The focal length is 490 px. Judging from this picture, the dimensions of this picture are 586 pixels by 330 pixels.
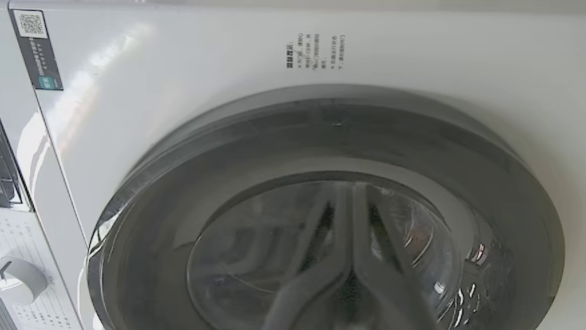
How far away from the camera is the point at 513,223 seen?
41.9cm

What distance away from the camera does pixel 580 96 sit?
386 millimetres

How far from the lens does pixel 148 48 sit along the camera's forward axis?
37.7cm

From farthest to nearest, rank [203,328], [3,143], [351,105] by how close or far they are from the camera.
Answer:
[203,328]
[3,143]
[351,105]

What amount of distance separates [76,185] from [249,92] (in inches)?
7.33

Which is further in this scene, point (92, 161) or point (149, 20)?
point (92, 161)

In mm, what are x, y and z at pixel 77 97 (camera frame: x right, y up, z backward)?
(-172, 54, -405)

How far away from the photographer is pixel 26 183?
0.464 metres

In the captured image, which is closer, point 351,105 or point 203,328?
point 351,105

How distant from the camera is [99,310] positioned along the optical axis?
0.505 meters

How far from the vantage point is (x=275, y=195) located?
0.468 metres

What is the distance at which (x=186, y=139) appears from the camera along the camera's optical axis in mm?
380

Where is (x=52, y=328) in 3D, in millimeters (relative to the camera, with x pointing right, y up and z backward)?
(-274, -186, -601)

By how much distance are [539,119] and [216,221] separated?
1.001 feet

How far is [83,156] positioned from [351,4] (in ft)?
0.866

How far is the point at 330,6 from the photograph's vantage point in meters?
0.357

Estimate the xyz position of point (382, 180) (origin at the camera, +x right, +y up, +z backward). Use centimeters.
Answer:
(7.6, -1.3, -41.6)

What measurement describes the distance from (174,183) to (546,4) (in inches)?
13.08

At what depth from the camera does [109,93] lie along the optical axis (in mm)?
401

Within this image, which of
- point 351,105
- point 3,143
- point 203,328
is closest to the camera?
point 351,105

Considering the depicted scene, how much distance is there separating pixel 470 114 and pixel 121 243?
31.7 cm

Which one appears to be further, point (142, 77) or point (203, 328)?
point (203, 328)

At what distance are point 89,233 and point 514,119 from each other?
1.341 feet
